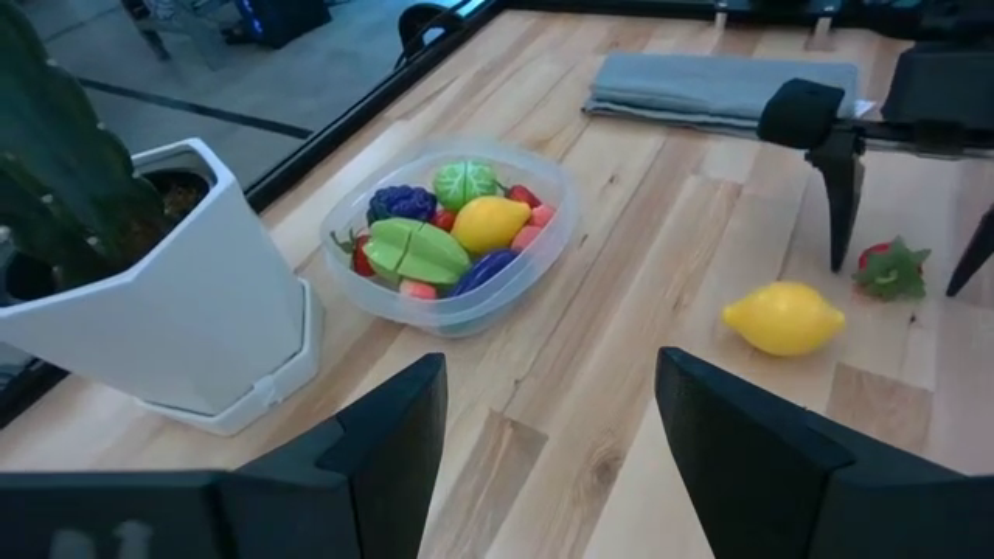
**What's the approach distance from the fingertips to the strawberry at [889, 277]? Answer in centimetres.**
Around 19.6 centimetres

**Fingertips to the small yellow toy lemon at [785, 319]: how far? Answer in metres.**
Around 0.231 metres

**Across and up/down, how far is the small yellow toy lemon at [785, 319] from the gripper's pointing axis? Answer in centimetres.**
15.0 centimetres to the right; 6.0 centimetres down

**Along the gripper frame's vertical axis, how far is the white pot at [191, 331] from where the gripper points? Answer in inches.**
2.3 inches down

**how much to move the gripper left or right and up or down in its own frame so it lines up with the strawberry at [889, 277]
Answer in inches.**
9.0 inches to the right; 1.8 inches down

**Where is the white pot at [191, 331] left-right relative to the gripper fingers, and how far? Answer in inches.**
7.0 inches to the left

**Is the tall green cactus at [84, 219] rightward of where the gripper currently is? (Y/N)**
N

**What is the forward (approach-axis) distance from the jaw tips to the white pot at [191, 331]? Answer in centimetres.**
Around 14.5 centimetres

